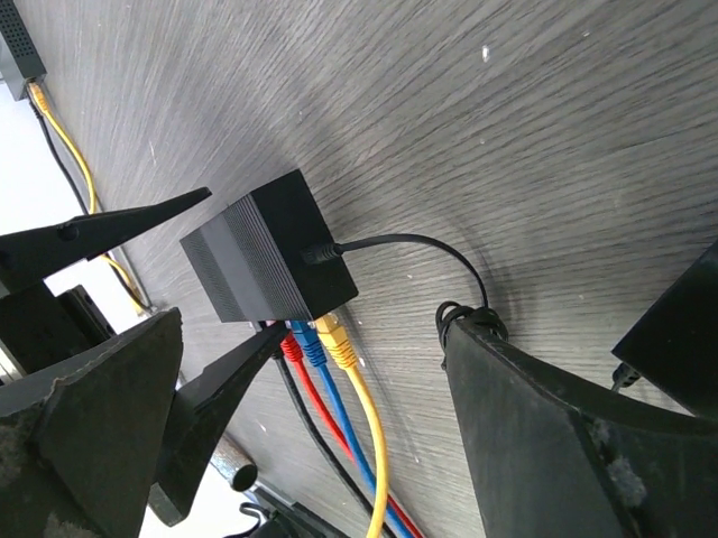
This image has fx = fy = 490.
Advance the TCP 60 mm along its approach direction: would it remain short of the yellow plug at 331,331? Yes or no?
no

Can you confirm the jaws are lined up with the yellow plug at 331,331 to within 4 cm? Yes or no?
no

